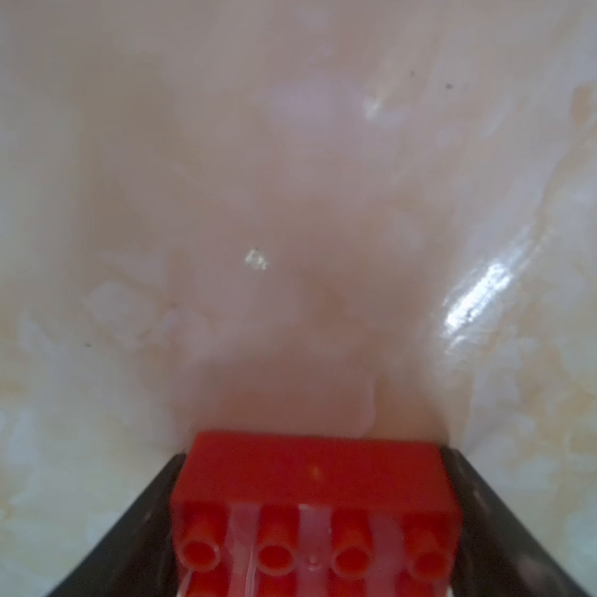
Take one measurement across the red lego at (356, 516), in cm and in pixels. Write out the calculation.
True size ~ 6.1 cm
Edges: (172, 516), (461, 516)
Size in the image = 461 - 172 = 289 px
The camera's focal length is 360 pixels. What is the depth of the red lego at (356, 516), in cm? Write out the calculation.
Distance from the camera = focal length * true size / size in the image = 360 * 6.1 / 289 = 7.6 cm
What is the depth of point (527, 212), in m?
0.078
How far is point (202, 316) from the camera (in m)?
0.088
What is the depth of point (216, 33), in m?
0.071
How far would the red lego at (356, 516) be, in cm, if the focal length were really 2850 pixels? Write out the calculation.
Distance from the camera = focal length * true size / size in the image = 2850 * 6.1 / 289 = 60.2 cm
